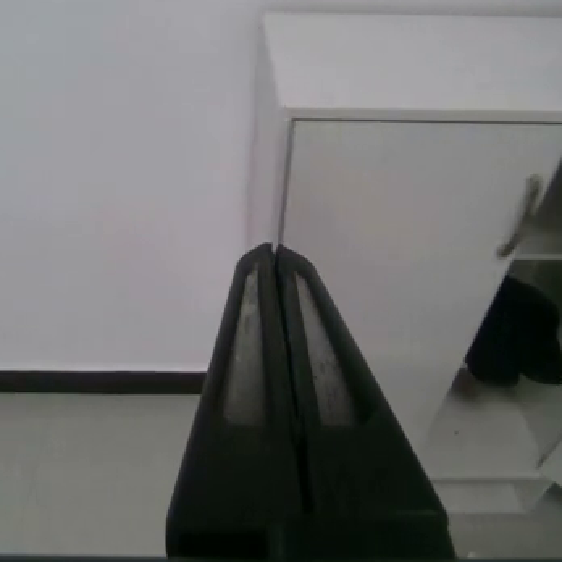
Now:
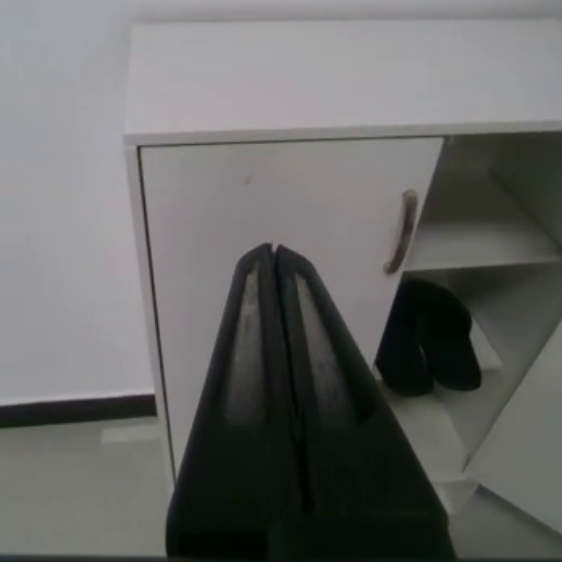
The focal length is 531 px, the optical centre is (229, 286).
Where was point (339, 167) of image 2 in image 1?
[472, 150]
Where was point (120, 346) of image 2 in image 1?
[205, 322]
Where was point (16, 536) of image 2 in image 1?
[98, 493]
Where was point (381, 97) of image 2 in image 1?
[514, 86]
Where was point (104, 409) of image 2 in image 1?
[181, 382]
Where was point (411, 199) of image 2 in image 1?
[535, 184]
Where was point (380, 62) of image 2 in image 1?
[507, 54]
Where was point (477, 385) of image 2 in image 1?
out of view
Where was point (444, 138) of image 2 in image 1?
out of view
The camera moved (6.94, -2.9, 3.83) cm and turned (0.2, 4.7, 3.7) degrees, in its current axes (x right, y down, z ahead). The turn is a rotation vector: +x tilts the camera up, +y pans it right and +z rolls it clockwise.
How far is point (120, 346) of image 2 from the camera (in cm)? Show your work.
Match in image 1: (205, 322)
Lens distortion: small
Without the rotation = (205, 322) rotated by (-0.2, -4.7, -3.7) degrees = (164, 327)
Disparity in x = 164 - 120 = 44 px
Pixels from centre = 164 - 229 = -65 px
Depth = (focal length · move right - pixels from centre · move ahead) / disparity = (531 · 6.94 - (-65) · 3.83) / 44 = (3685.14 - (-248.95)) / 44 = 3934.09 / 44 = 89.4 cm
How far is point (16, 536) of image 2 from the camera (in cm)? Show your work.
Match in image 1: (98, 493)
Lens distortion: small
Without the rotation = (98, 493) rotated by (-0.2, -4.7, -3.7) degrees = (65, 510)
Disparity in x = 65 - 16 = 49 px
Pixels from centre = 65 - 229 = -164 px
Depth = (focal length · move right - pixels from centre · move ahead) / disparity = (531 · 6.94 - (-164) · 3.83) / 49 = (3685.14 - (-628.12)) / 49 = 4313.26 / 49 = 88.0 cm
